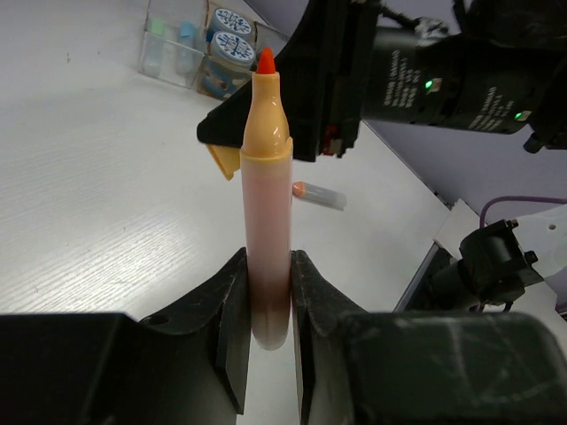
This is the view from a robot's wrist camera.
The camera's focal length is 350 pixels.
The point at (231, 28) has a depth from the camera of 506 millimeters.
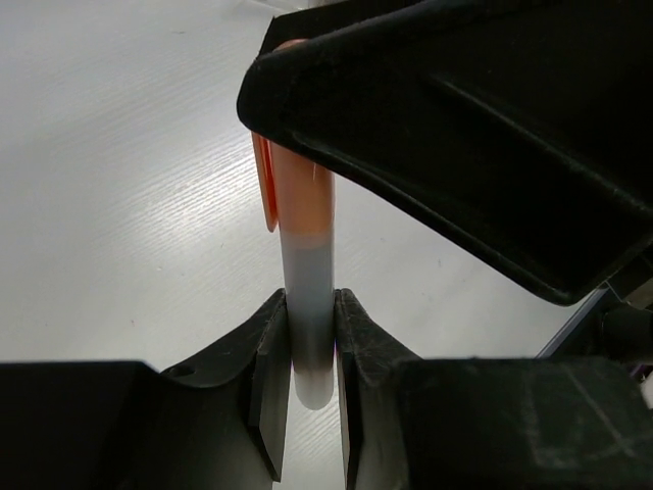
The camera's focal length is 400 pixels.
The point at (70, 119) has a depth from the camera of 307 millimeters.
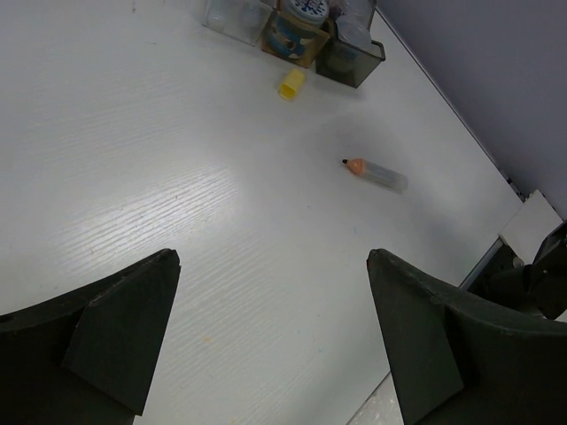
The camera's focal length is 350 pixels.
The point at (431, 155) has a depth from the camera of 546 millimeters.
